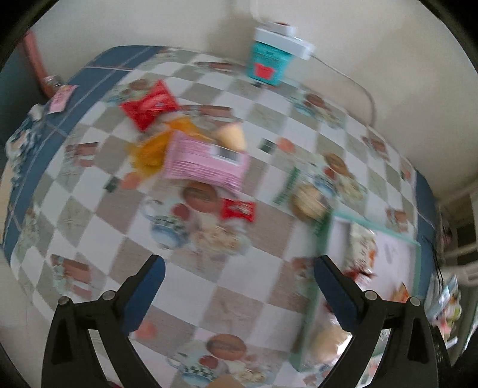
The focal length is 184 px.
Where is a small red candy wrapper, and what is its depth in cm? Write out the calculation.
Position in the image: (238, 209)
Endpoints: (220, 208), (255, 212)
Apparent span = √((255 − 220)² + (212 − 208)²) = 35 px
Actual span ≈ 4.5 cm
Distance = focal length × actual span / apparent span = 184 × 4.5 / 35 = 23.7 cm
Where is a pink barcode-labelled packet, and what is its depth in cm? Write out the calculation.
Position in the image: (203, 163)
Endpoints: (201, 182), (211, 143)
Apparent span = √((211 − 201)² + (182 − 143)²) = 40 px
Actual span ≈ 4.7 cm
Distance = focal length × actual span / apparent span = 184 × 4.7 / 40 = 21.6 cm
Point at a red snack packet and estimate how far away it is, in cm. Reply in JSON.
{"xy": [148, 106], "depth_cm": 22.5}
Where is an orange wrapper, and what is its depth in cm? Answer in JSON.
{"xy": [151, 149], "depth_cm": 20.0}
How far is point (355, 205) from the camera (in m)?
0.271
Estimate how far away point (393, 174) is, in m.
0.322
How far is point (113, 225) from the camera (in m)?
0.201
